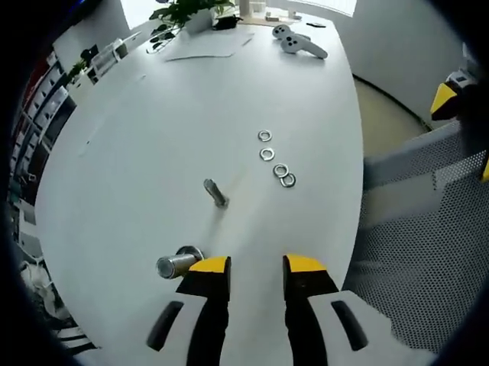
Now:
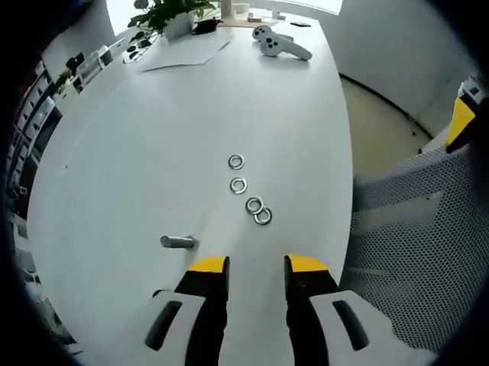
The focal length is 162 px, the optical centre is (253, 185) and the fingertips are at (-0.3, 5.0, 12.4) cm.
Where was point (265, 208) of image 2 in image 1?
[290, 174]
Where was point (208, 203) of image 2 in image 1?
[239, 168]
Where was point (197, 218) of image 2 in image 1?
[227, 182]
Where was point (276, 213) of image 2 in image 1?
[299, 179]
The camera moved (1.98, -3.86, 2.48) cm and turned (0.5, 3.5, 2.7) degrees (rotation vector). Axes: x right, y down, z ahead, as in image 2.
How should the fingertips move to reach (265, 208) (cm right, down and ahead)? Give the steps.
Same point in image 1: (290, 174)
Lens distortion: small
With the camera's turn undone = (290, 174) rotated by (-0.5, -3.5, -2.7) degrees = (279, 174)
Parallax in y = 174 - 208 = -34 px
Pixels from centre = 174 - 185 = -11 px
Depth = (focal length * move down - pixels from centre * move ahead) / parallax = (162 * (-3.86) - (-11) * 2.48) / (-34) = (-625.32 - (-27.28)) / (-34) = -598.04 / (-34) = 17.6 cm
Right of the camera = (x - centre x) * depth / focal length = (265 - 253) * 17.6 / 162 = 1.3 cm
Down from the camera = (y - centre y) * depth / focal length = (208 - 185) * 17.6 / 162 = 2.5 cm
From the fingertips = (right, down, depth) - fingertips = (1.3, 2.5, 17.6) - (-0.3, 5.0, 12.4) = (1.6, -2.5, 5.2) cm
If I closed now, would that point be between the fingertips? no
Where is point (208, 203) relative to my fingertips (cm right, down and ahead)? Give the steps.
Same point in image 1: (239, 168)
Lens distortion: small
With the camera's turn undone = (239, 168) rotated by (-0.5, -3.5, -2.7) degrees = (228, 170)
Parallax in y = 170 - 203 = -33 px
Pixels from centre = 170 - 185 = -15 px
Depth = (focal length * move down - pixels from centre * move ahead) / parallax = (162 * (-3.86) - (-15) * 2.48) / (-33) = (-625.32 - (-37.2)) / (-33) = -588.12 / (-33) = 17.8 cm
Right of the camera ~ -5.1 cm
Down from the camera ~ 2.1 cm
From the fingertips = (right, down, depth) - fingertips = (-5.1, 2.1, 17.8) - (-0.3, 5.0, 12.4) = (-4.8, -2.9, 5.4) cm
If I closed now, would that point be between the fingertips? no
